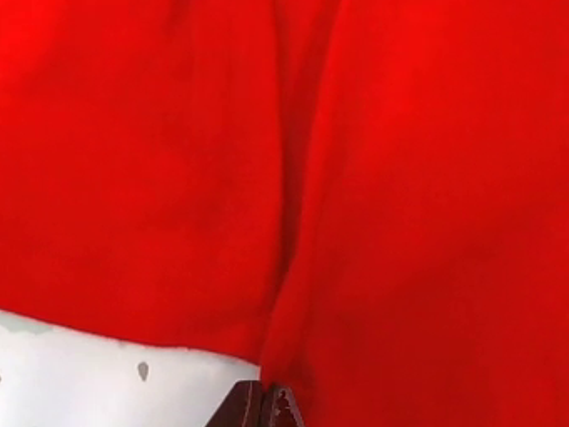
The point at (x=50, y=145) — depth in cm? The camera is 16.3cm from the point at (x=50, y=145).
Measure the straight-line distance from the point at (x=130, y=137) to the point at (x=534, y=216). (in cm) It comes to 9.7cm.
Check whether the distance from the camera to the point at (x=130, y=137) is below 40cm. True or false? true
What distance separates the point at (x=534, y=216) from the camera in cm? It's roughly 15.0cm from the lens.
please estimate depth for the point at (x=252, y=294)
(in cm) Approximately 16.0cm.
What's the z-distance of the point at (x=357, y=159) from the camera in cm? Roughly 15.5cm.
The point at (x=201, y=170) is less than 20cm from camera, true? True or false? true
